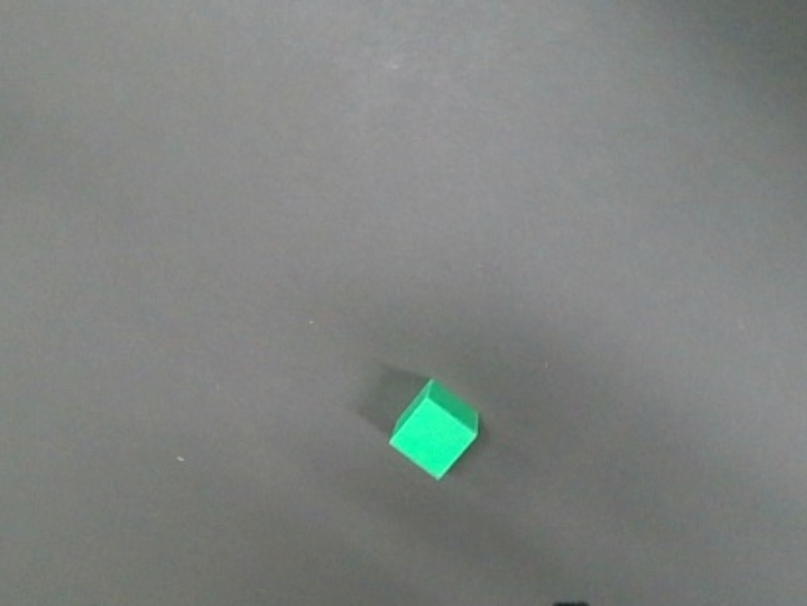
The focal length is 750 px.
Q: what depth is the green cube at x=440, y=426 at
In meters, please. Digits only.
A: 0.409
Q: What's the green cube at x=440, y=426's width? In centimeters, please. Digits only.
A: 3.8
